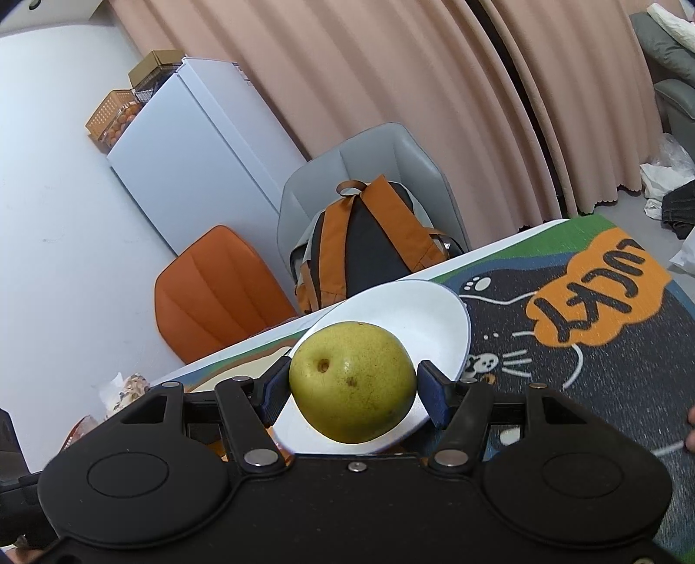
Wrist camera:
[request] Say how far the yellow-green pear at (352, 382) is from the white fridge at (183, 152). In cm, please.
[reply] 112.6 cm
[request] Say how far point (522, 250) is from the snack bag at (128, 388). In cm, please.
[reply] 80.2 cm
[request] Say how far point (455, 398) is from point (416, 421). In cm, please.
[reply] 12.3 cm
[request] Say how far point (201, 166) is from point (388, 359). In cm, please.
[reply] 108.9 cm
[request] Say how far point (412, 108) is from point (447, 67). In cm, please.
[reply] 24.6 cm
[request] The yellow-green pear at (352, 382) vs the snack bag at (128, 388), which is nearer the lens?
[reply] the yellow-green pear
